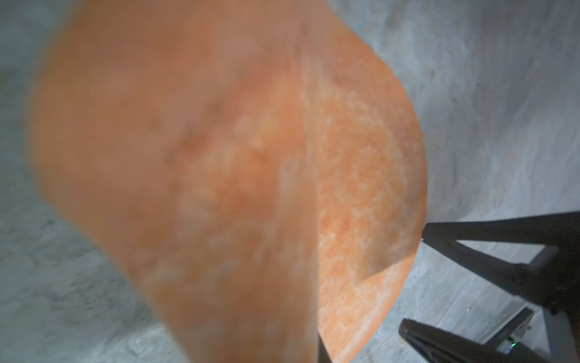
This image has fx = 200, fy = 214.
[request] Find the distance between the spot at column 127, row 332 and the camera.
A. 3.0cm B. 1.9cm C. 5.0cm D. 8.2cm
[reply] D.
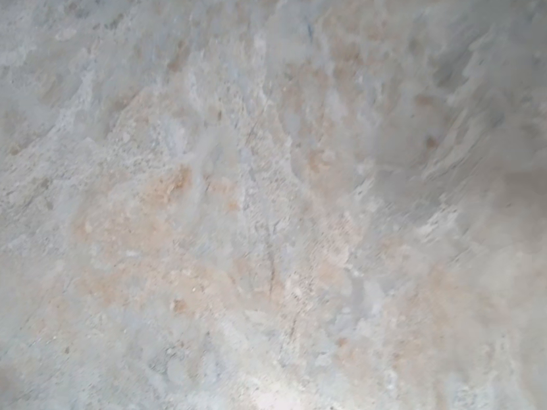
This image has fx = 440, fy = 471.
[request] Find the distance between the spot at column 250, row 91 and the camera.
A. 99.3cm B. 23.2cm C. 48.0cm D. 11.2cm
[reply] B.
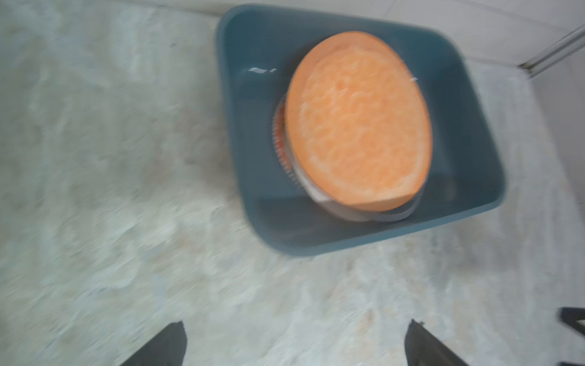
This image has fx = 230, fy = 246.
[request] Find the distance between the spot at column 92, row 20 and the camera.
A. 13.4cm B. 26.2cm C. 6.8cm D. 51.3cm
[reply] B.
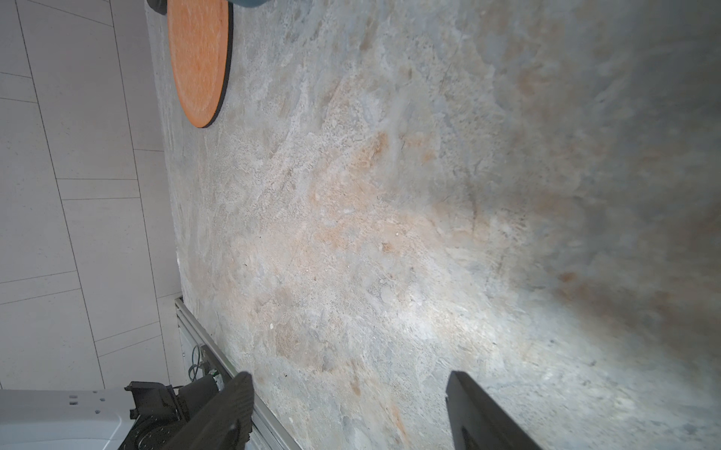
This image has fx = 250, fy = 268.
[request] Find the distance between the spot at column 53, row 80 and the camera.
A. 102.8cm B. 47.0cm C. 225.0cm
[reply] B.
